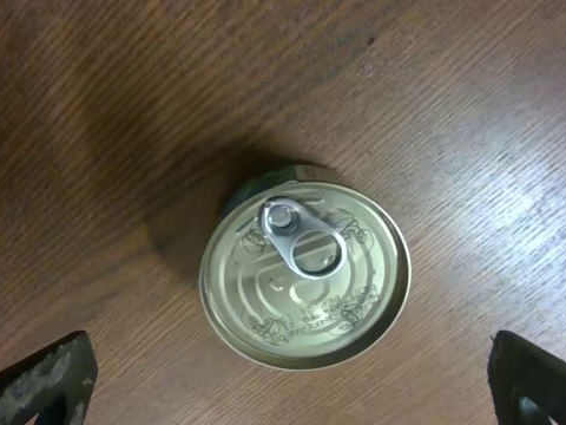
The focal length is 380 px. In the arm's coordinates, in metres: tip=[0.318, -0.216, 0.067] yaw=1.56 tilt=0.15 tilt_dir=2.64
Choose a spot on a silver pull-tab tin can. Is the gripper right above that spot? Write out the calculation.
Silver pull-tab tin can: pixel (304, 278)
Where the gripper would land: (286, 271)
Error right in the picture ≈ 0.006 m
Error up in the picture ≈ -0.003 m
Picture right, in the arm's axes = (cos(yaw), sin(yaw)) = (cos(1.56), sin(1.56)) = (0.011, 1.000)
Picture up, in the arm's axes = (-sin(yaw), cos(yaw)) = (-1.000, 0.011)
Move = error right * picture right + error up * picture up = 0.006 * (0.011, 1.000) + (-0.003) * (-1.000, 0.011) = (0.003, 0.006) m
Target = tip + move = (0.318, -0.216) + (0.003, 0.006) = (0.321, -0.210) m
Length of the move = sqrt(0.003^2 + 0.006^2) = 0.007 m
Lined up (within 0.02 m)? 0.007 < 0.02, so yes
